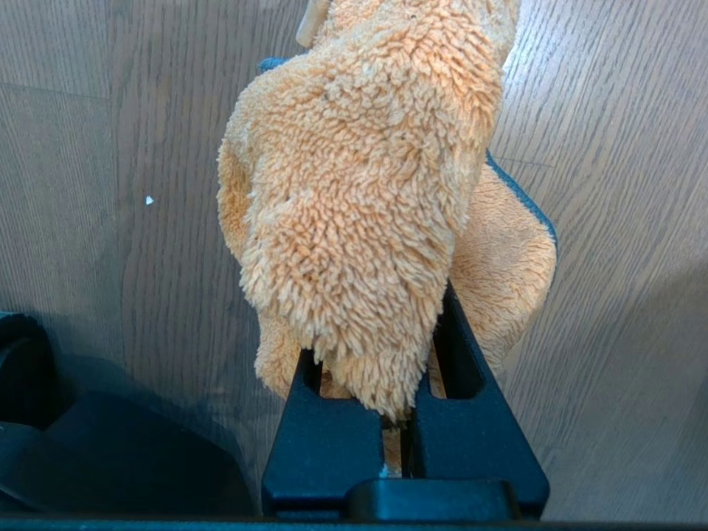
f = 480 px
Quick one: the point at x=661, y=141 or the point at x=221, y=450, which is farther out from the camera?
The point at x=221, y=450.
how far away is the point at x=229, y=295 from the camera in this shot
Answer in mm.
About 467 mm from the camera.
Is the point at x=63, y=320 farther from the camera than the point at x=8, y=174, or is it the other way around?
My answer is the point at x=63, y=320.
Work out how far the point at x=7, y=178 is from the camera's viewpoint. Answer in mm.
Roughly 414 mm.
Camera-to-point at x=238, y=78 range? Answer in mm.
It's roughly 383 mm from the lens.
In three-dimensional space, how far apart are the point at x=63, y=320 and the point at x=229, y=295? Answer in mm.
Around 180 mm, point to point.
Determine the distance from the point at x=661, y=141 to the point at x=221, y=450. Answer in mm.
About 515 mm, straight-line.
